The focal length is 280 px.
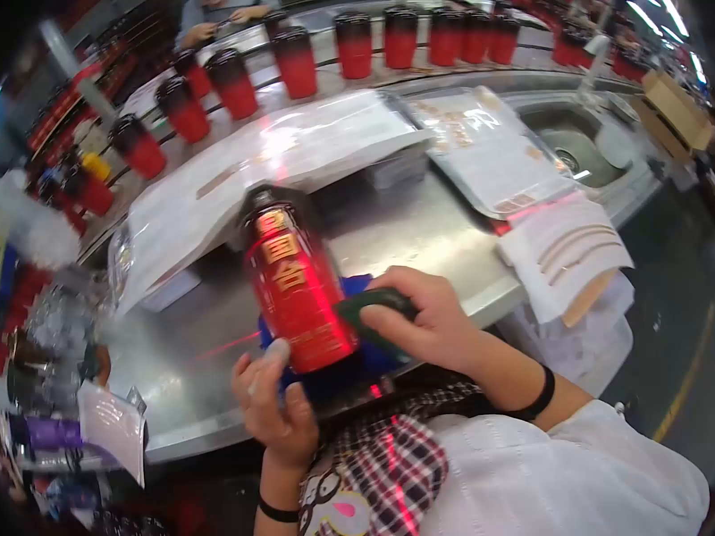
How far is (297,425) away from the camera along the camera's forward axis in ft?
0.706

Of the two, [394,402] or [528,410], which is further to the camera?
[394,402]

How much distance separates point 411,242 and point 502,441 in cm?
27.8

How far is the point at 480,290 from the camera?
343 millimetres

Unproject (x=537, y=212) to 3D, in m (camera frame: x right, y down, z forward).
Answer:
(0.279, -0.091, 0.359)

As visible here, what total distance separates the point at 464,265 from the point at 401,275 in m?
0.180

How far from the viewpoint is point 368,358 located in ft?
0.936

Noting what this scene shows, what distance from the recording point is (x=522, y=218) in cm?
35.7

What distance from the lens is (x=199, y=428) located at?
299 mm

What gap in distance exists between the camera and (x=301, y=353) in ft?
0.779

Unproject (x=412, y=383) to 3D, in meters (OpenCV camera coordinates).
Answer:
(0.083, 0.176, 0.390)

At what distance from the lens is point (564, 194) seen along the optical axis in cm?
37.2

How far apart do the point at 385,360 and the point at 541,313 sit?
227 millimetres

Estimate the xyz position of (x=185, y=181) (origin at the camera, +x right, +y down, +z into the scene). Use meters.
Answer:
(-0.308, -0.158, 0.407)

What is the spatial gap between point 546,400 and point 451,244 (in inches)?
9.64

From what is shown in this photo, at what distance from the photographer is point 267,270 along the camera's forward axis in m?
0.237

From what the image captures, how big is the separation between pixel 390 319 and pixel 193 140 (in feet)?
1.886

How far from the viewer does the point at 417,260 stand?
36.7cm

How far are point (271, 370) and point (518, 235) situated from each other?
0.362 metres
